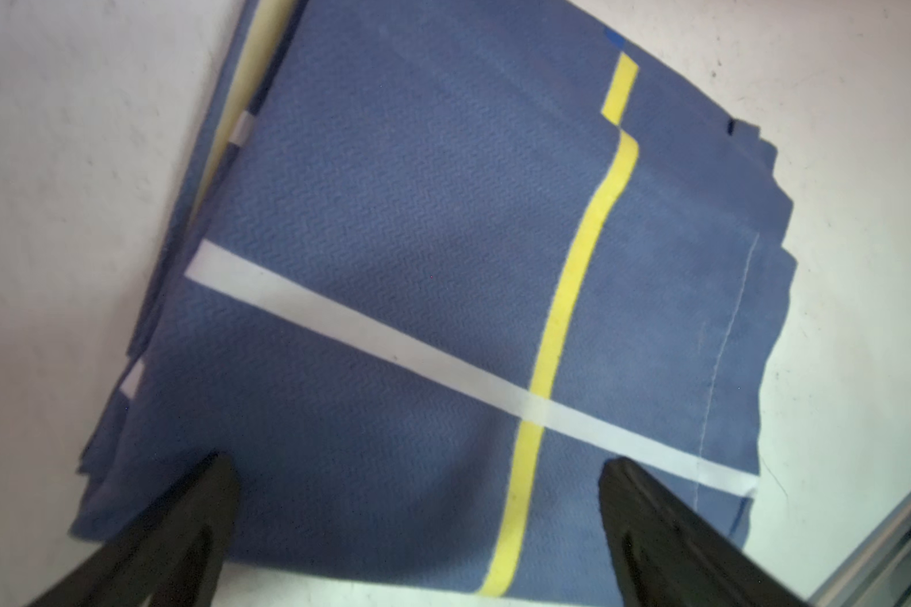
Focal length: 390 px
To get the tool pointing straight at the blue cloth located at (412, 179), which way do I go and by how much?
left by 0.1 centimeters and up by 5.9 centimeters
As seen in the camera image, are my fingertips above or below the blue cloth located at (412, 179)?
below
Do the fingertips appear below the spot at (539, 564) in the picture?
no
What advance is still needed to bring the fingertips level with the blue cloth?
4.2 centimeters
